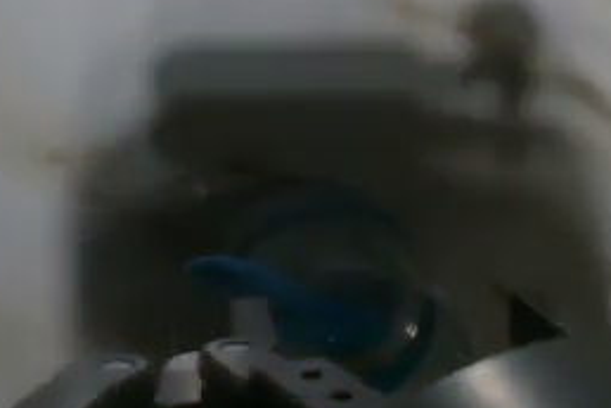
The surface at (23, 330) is 0.0 cm above the tabletop.
